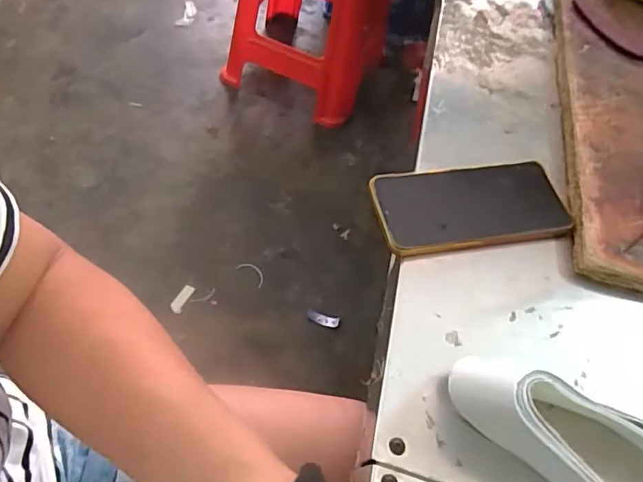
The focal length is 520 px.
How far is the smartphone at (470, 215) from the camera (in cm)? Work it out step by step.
Edge pixels: (376, 218), (559, 197)
True size across the line of sight ~ 15.5 cm
Size in pixels = sqrt((559 - 376)**2 + (218 - 197)**2) = 184 px
Depth = focal length * true size / size in pixels = 520 * 15.5 / 184 = 43.8 cm
